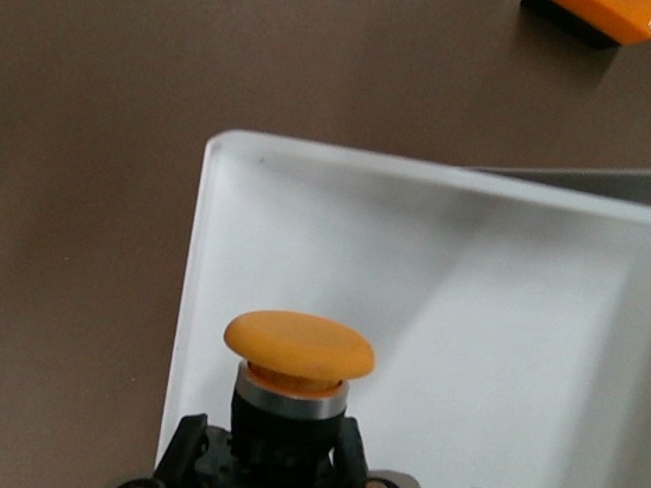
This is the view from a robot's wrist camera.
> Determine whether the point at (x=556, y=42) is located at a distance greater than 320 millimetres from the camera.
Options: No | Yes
Yes
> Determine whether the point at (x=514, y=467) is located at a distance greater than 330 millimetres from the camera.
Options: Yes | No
No
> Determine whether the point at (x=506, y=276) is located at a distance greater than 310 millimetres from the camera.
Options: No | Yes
No
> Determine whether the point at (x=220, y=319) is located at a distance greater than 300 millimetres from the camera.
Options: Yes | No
No
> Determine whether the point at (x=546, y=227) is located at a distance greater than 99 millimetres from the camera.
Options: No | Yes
Yes
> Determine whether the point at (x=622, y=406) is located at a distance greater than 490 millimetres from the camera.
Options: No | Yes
No
